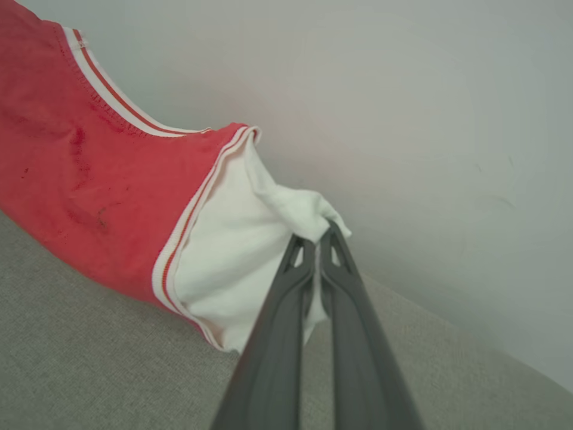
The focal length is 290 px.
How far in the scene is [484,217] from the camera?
1.194ft

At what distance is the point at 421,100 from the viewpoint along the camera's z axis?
32.5 cm

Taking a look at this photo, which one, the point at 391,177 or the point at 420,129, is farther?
the point at 391,177

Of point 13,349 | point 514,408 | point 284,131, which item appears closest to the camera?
point 13,349

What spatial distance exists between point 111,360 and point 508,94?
428mm

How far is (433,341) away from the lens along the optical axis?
0.268 metres

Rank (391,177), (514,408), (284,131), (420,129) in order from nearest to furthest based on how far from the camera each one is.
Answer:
(514,408) → (420,129) → (391,177) → (284,131)

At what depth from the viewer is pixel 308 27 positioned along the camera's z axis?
344 mm

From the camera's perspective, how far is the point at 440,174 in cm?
36.3

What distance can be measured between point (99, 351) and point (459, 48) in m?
0.415

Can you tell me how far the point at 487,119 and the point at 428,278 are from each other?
27.2cm

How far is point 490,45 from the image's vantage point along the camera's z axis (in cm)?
26.5

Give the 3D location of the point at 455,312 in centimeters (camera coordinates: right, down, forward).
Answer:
(29.4, 17.0, 47.8)

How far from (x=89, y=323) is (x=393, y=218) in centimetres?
38.3

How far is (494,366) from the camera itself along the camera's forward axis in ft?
0.859

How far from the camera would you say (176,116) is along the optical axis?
0.538 m

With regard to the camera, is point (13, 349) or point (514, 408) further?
point (514, 408)

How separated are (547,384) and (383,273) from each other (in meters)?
0.272

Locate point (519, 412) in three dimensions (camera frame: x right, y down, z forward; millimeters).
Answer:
(205, 175, 231)

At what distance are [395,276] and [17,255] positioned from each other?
489mm

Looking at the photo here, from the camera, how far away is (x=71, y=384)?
19.6 cm

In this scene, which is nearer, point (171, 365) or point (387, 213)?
point (171, 365)

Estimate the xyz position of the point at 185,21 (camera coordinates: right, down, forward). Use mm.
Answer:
(-143, -276, 420)
